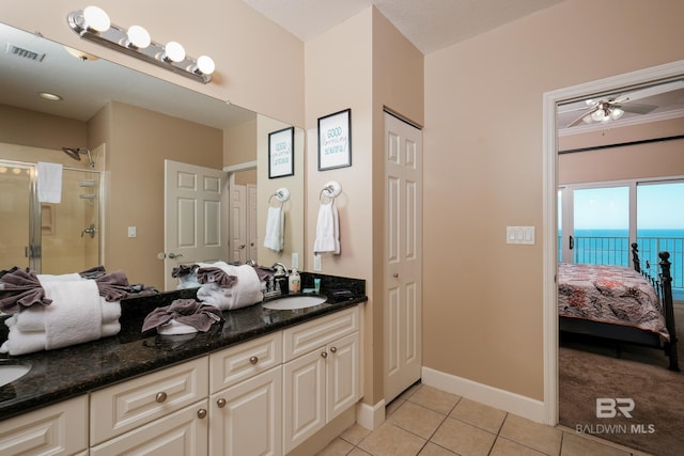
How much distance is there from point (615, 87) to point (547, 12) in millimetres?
657

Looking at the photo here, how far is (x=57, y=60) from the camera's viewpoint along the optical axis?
4.27 ft

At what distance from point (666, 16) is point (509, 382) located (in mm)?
2344

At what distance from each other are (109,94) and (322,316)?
4.99ft

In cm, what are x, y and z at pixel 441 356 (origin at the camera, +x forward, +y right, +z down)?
(244, 79, 102)

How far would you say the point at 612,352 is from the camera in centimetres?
303

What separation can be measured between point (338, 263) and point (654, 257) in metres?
6.31

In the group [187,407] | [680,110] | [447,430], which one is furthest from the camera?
[680,110]

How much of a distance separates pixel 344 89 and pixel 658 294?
14.0 feet

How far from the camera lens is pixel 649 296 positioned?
9.16ft

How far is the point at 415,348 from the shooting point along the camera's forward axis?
2.43 meters

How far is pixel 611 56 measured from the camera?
1.80 metres

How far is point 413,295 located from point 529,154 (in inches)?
50.5

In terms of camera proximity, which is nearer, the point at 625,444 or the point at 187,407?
the point at 187,407

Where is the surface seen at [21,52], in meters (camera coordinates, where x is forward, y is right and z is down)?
(1.22, -1.27, -0.70)

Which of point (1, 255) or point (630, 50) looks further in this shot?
point (630, 50)

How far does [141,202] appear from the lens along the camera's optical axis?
158 cm

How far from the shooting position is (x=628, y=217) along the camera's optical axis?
4.81 m

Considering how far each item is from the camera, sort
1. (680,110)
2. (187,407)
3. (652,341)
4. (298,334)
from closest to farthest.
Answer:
1. (187,407)
2. (298,334)
3. (652,341)
4. (680,110)

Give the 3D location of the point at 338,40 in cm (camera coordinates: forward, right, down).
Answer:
(211, -3, -129)

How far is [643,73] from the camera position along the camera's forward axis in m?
1.70

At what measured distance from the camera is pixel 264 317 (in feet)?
5.00

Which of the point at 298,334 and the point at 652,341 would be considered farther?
the point at 652,341
